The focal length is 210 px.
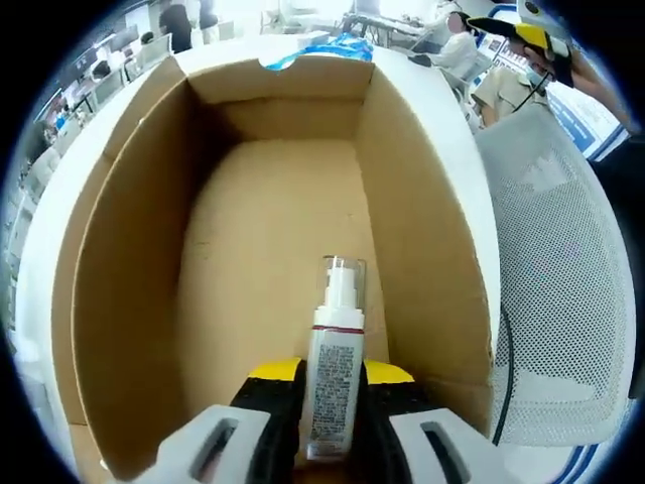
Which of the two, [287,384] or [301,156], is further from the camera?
[301,156]

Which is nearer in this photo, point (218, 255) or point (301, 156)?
point (218, 255)

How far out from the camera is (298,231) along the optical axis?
15.1 cm

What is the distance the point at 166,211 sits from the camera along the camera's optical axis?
0.121 metres

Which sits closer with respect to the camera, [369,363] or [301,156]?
[369,363]

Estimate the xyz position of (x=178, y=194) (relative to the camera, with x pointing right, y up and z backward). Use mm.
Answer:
(-125, 56, -133)

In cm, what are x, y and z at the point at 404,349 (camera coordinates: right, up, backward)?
(4.3, -5.1, -11.3)

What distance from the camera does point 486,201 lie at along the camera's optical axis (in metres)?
0.200

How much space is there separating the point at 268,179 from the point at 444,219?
14.2 centimetres

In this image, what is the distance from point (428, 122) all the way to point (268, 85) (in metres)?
0.234

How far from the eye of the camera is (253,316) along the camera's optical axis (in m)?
0.129

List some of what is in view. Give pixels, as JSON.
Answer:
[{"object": "open brown cardboard shoe box", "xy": [121, 252]}]

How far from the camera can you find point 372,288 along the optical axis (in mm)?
147

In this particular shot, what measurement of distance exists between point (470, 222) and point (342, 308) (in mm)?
169

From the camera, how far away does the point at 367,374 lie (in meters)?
0.090

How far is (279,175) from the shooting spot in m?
0.165

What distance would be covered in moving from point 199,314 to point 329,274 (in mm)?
96

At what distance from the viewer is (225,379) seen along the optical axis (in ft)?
0.369
